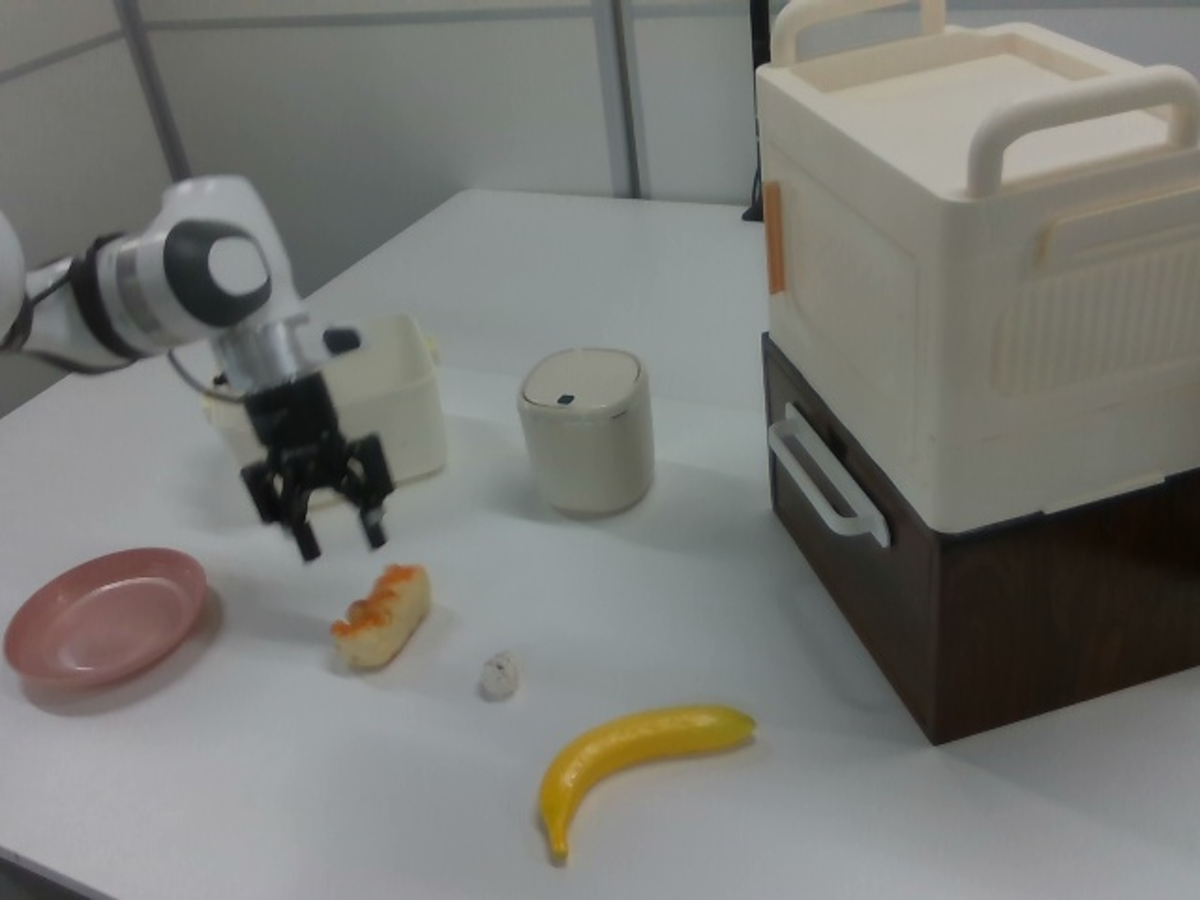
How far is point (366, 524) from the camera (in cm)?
102.3
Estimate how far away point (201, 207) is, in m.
0.922
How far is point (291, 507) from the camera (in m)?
1.038
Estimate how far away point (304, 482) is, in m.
1.031
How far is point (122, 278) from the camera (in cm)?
87.2
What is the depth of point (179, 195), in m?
0.933
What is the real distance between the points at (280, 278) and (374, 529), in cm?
23.6
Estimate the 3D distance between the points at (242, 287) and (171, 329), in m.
0.063
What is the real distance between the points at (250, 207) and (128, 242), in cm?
11.6
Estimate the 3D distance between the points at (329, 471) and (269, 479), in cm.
7.5
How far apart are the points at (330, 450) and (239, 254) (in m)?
0.193
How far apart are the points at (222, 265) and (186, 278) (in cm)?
3.3
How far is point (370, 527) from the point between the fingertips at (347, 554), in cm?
4.7
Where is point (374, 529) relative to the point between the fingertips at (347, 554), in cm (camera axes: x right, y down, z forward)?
3.0, -2.5, -2.8
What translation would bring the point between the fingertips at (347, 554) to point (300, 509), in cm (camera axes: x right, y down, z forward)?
-4.6, -4.1, 1.1
